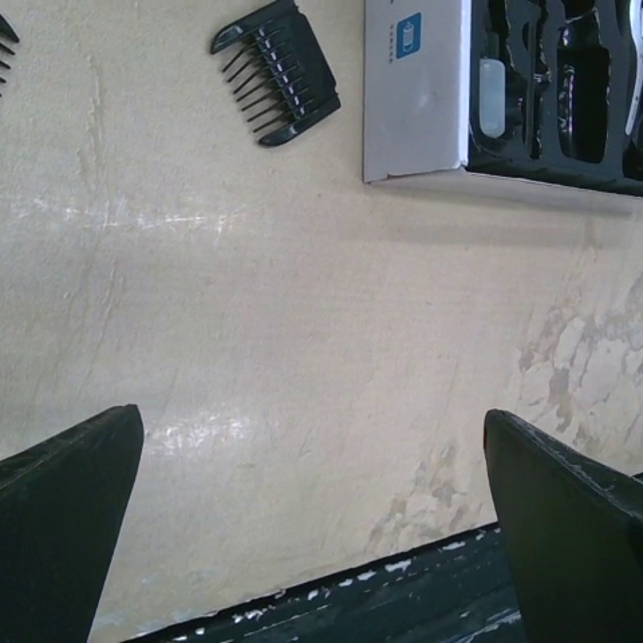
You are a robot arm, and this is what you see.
<question>Pushed sideways the short way to the frame's border, which border does the black moulded tray located at x=559, y=39 hit, left or right? Return JSON.</question>
<answer>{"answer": "right"}</answer>
<question>Which side should I shove the black moulded tray located at x=559, y=39 from, left or right, so it slides out of the frame across the closer side edge? Return JSON.</question>
<answer>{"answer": "left"}</answer>
